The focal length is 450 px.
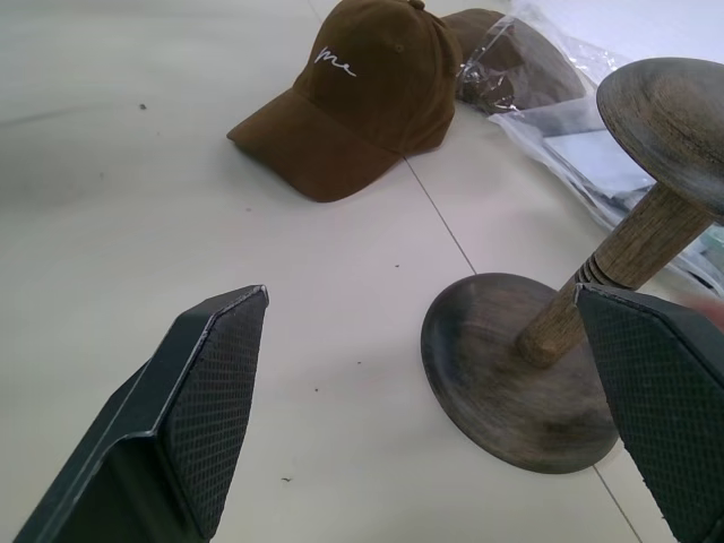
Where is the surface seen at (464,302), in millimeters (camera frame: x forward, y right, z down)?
(331, 80, 23)

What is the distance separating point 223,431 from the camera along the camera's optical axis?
0.243 feet

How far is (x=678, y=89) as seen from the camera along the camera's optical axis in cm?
19.7

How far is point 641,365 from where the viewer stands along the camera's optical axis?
78 millimetres

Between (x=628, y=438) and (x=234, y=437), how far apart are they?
0.237ft

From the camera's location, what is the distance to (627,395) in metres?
0.082

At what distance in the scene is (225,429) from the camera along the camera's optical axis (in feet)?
0.247

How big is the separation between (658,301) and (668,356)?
14 millimetres

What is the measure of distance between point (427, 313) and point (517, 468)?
114 millimetres

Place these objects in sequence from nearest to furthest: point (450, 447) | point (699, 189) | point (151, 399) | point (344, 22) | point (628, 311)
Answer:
1. point (151, 399)
2. point (628, 311)
3. point (699, 189)
4. point (450, 447)
5. point (344, 22)

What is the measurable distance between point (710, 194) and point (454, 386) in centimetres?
17.3

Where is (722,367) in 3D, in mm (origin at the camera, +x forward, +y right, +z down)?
(63, 53, 14)

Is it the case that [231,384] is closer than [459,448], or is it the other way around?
[231,384]

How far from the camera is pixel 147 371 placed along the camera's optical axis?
0.065 m

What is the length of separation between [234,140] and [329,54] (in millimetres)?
107

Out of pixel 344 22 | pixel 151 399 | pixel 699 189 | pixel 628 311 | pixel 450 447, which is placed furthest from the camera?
pixel 344 22

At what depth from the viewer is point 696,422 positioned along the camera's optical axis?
0.213 ft

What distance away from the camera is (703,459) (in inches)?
2.51

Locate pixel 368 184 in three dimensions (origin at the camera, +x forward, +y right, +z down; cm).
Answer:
(40.8, 1.1, -7.9)

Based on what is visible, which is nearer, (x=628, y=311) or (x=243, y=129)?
(x=628, y=311)

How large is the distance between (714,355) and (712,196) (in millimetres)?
136

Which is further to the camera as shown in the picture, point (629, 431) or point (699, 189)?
point (699, 189)

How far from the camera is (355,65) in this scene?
372mm
